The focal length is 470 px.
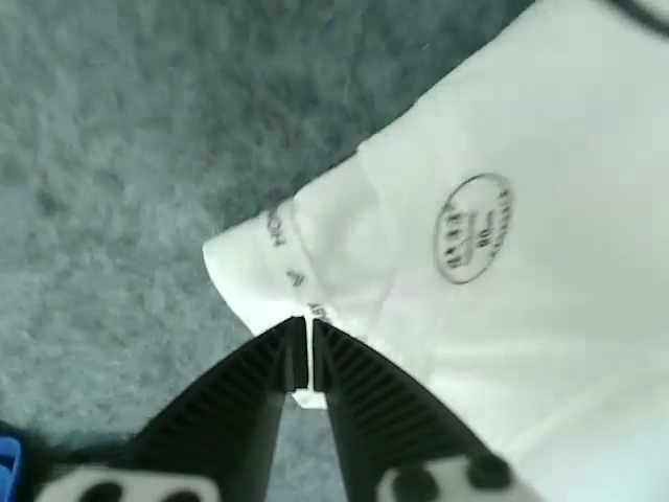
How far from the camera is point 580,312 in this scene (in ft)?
0.510

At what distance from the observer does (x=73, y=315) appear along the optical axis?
0.147 metres

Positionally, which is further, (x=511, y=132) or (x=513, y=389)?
(x=513, y=389)

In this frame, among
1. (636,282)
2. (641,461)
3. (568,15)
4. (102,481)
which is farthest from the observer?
(641,461)

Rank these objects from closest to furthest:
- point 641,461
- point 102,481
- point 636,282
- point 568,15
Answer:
1. point 102,481
2. point 568,15
3. point 636,282
4. point 641,461

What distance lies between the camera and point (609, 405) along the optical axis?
0.576 ft

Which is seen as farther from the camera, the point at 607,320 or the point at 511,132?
the point at 607,320

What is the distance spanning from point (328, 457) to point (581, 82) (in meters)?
0.152

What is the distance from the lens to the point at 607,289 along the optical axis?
15.2 cm

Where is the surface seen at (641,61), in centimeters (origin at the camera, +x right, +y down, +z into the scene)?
(7.9, -4.9, 12.1)

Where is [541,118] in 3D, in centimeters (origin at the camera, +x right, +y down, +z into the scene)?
(5.6, -3.6, 12.6)

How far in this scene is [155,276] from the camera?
0.469 ft

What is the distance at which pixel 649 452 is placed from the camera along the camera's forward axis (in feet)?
0.619

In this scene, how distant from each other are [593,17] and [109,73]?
0.119m

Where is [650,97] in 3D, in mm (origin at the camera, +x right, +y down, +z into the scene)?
(85, -41, 125)

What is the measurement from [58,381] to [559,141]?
173 mm

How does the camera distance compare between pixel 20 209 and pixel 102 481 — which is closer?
pixel 102 481

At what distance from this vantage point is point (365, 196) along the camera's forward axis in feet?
0.437

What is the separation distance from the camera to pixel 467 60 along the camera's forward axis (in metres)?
0.119

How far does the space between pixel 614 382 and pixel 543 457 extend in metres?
0.042

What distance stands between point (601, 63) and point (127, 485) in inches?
5.45

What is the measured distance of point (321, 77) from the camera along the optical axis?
120mm

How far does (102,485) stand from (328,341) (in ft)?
0.202
